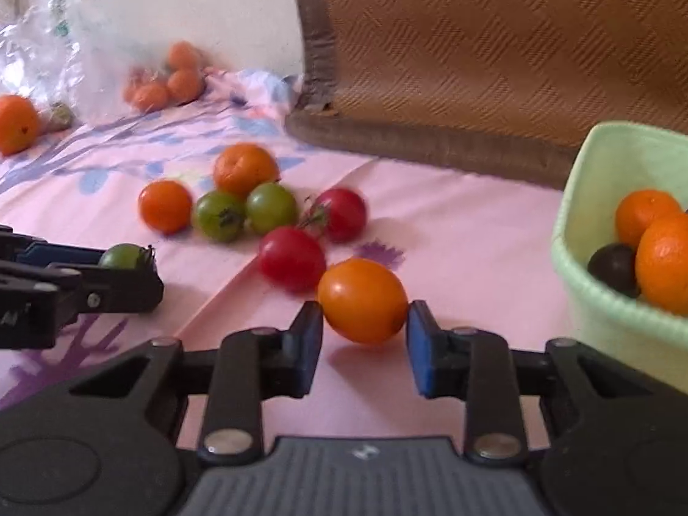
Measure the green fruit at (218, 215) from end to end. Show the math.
True size ≈ 2.5 cm
Edge pixels: (211, 238), (226, 193)
Apparent size = √((226 − 211)² + (238 − 193)²) = 47 px
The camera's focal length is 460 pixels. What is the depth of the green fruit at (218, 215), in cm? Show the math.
Distance from the camera = focal length × true size / apparent size = 460 × 2.5 / 47 = 24.5 cm
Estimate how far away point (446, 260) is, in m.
0.22
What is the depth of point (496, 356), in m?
0.09
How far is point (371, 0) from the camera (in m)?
0.36
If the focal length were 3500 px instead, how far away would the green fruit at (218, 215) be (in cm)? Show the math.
Distance from the camera = focal length × true size / apparent size = 3500 × 2.5 / 47 = 186.2 cm
